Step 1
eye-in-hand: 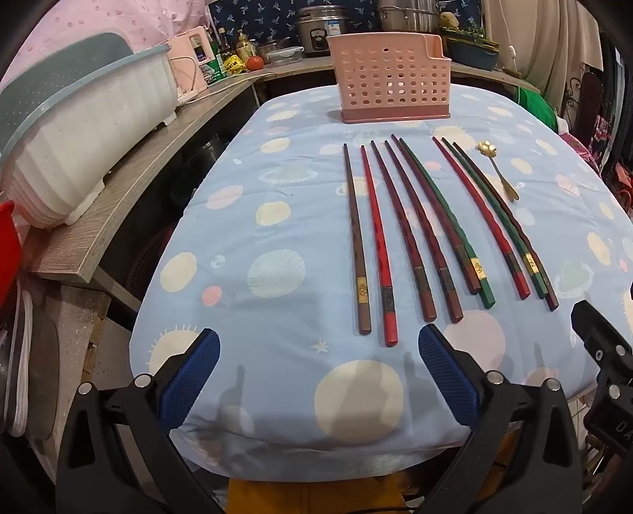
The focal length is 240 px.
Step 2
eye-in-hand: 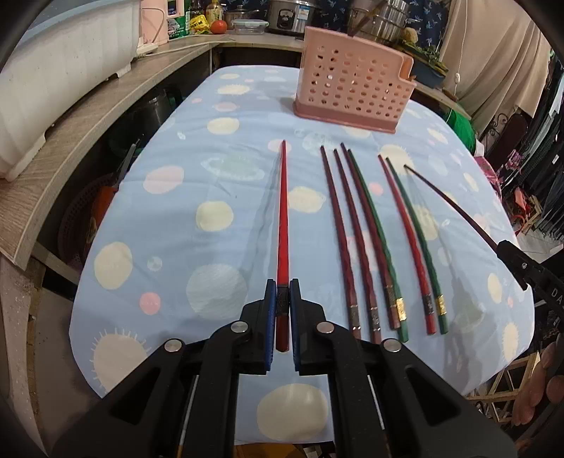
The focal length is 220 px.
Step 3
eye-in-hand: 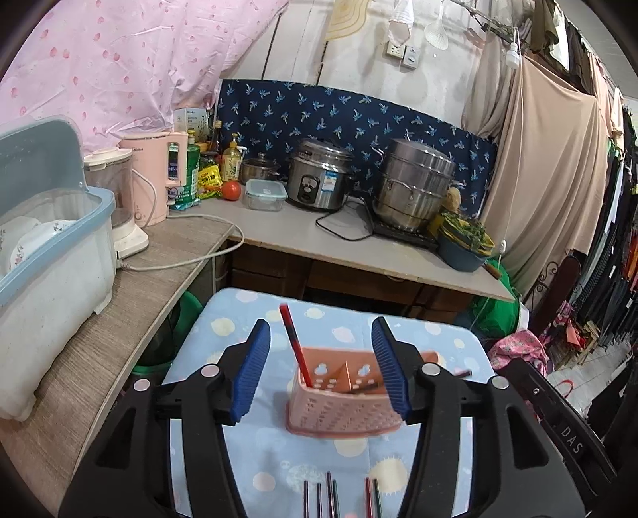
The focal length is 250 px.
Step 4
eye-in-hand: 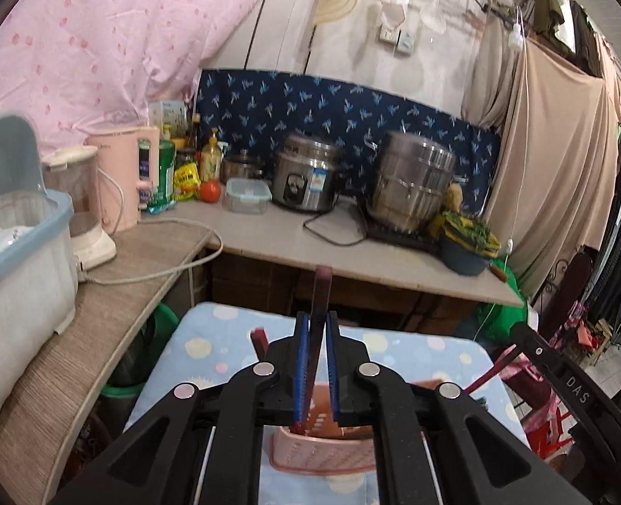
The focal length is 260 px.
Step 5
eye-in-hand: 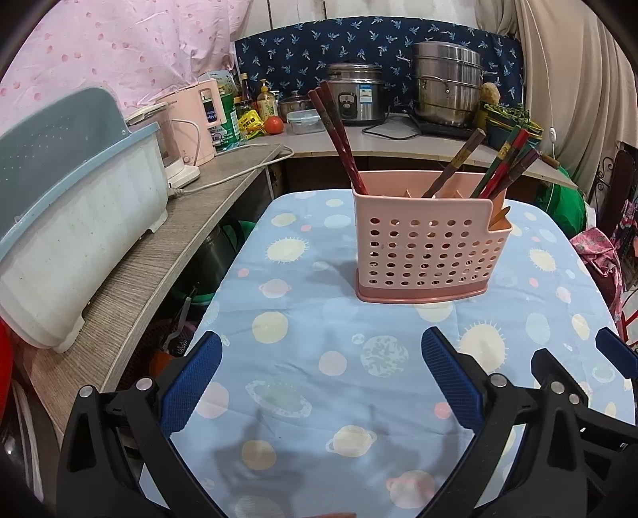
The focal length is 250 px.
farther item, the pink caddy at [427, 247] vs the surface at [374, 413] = the pink caddy at [427, 247]
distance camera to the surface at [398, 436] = 0.175 m
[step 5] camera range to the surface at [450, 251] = 0.231 m
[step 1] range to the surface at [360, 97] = 0.300 m
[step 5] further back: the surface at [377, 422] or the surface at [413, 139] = the surface at [413, 139]
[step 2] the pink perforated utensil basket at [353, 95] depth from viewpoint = 0.265 m
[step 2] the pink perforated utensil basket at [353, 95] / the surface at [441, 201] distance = 0.201 m
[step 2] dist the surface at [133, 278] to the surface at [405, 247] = 0.259 m
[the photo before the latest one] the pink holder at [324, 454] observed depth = 0.203 m
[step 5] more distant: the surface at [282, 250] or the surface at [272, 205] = the surface at [272, 205]
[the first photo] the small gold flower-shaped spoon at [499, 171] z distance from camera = 0.216 m
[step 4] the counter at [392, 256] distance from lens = 0.783 m
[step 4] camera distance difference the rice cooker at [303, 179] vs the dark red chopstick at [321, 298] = 0.728 m
